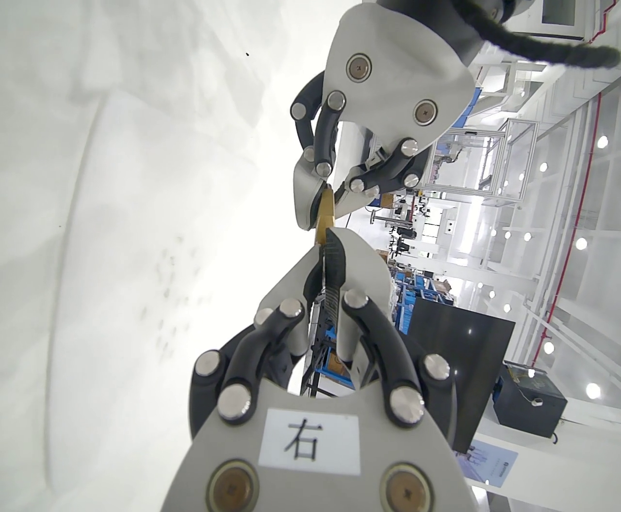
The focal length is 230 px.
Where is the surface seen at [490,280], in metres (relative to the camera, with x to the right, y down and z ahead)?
(4.250, 0.807, 5.474)

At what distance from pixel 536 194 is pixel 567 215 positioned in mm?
965

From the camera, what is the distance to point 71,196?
4.99 inches

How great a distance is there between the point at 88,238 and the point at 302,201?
0.464 feet

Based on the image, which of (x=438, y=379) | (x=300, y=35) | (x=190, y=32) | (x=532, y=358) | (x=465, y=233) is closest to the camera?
(x=438, y=379)

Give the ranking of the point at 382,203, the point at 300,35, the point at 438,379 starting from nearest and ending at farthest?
the point at 438,379 < the point at 300,35 < the point at 382,203

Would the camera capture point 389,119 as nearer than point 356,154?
Yes

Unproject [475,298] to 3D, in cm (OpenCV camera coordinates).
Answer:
(426.4, 136.0, 602.5)

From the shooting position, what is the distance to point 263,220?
0.300 metres

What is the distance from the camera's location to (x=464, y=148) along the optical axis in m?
2.917

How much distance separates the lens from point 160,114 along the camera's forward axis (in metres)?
0.162

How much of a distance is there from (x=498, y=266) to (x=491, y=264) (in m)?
0.163

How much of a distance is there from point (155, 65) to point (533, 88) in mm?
8778

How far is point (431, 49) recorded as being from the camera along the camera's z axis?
0.320ft

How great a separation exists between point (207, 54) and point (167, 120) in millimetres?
70

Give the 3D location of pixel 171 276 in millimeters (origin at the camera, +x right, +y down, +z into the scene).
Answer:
(-125, 26, 198)

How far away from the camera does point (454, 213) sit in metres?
6.001

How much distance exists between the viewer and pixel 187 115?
180mm

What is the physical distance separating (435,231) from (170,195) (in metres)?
6.968

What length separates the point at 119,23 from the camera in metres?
0.123

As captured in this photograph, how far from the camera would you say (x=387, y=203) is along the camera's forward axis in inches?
150.53

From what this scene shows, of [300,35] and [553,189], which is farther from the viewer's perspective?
[553,189]

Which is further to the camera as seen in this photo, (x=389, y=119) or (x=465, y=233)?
(x=465, y=233)
